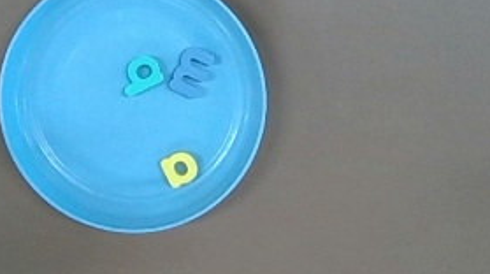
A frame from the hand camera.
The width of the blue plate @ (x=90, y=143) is 19.8 cm.
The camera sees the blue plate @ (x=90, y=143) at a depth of 52.6 cm.
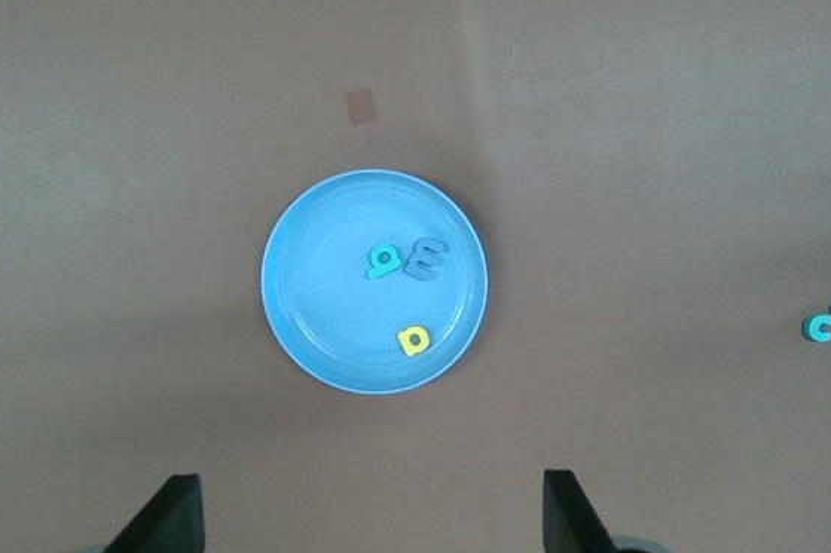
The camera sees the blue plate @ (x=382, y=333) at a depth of 52.7 cm.
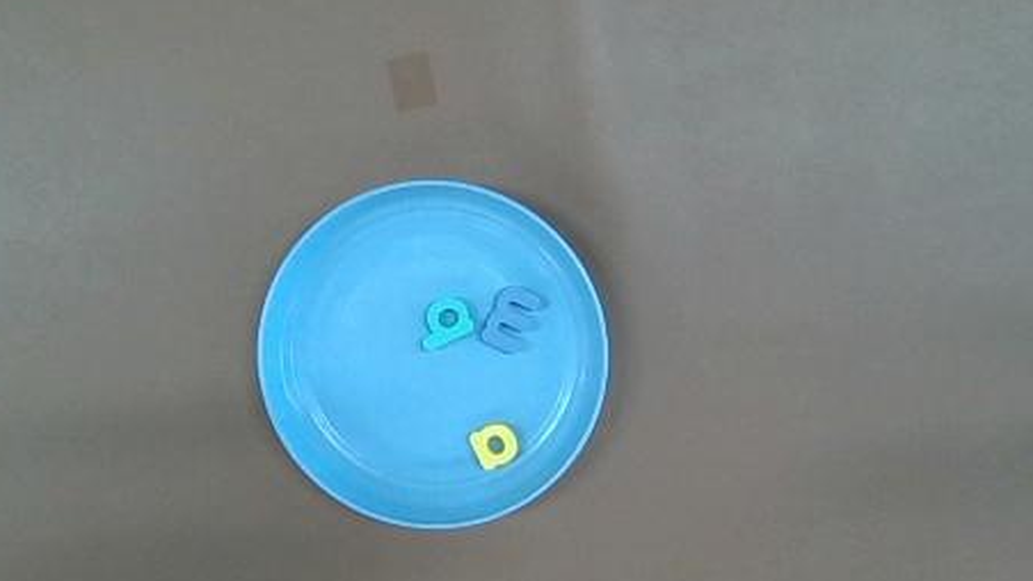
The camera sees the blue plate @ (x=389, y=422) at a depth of 52.5 cm.
